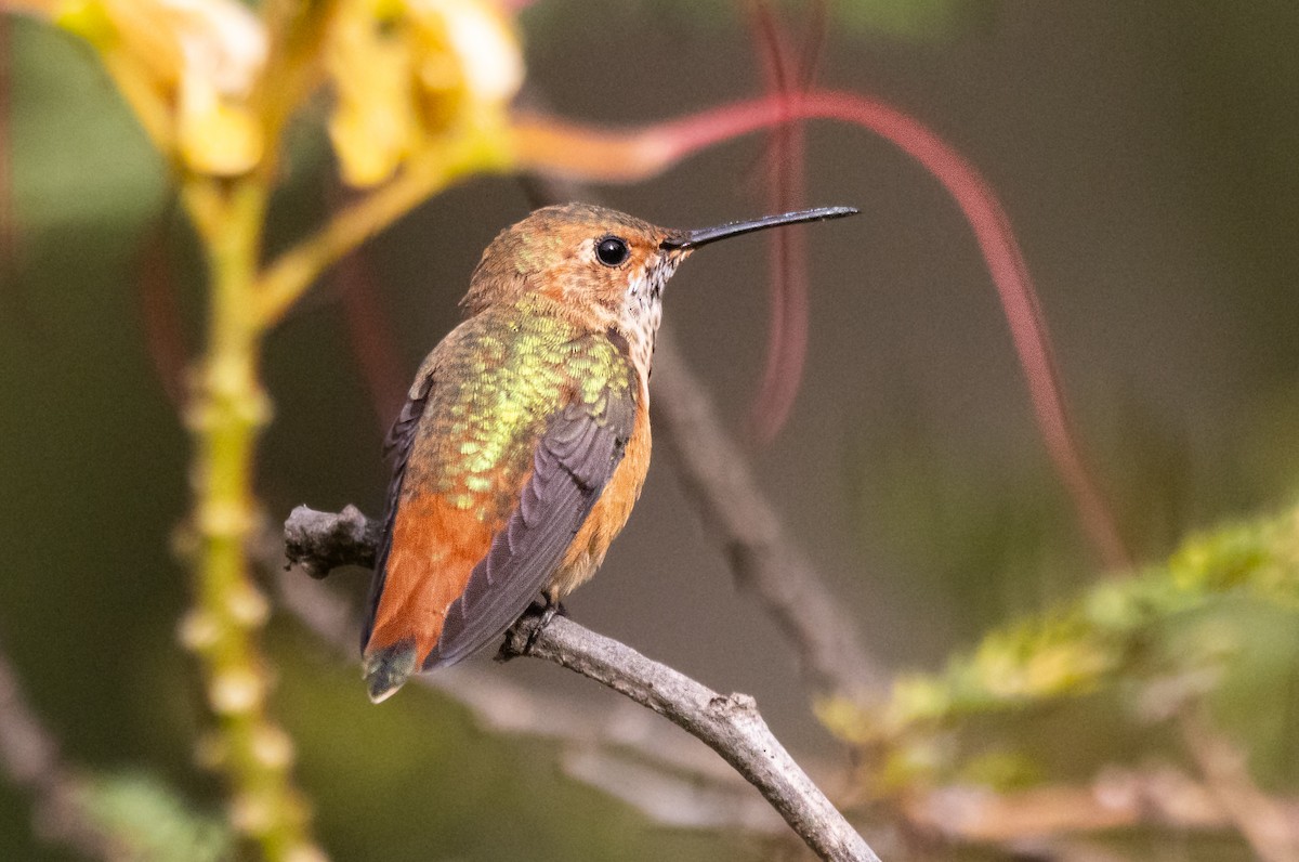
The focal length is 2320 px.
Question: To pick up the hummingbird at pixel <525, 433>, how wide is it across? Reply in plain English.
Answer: Somewhere near 1 inch.

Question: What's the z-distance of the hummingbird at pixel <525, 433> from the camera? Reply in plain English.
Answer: The depth is 9 inches.

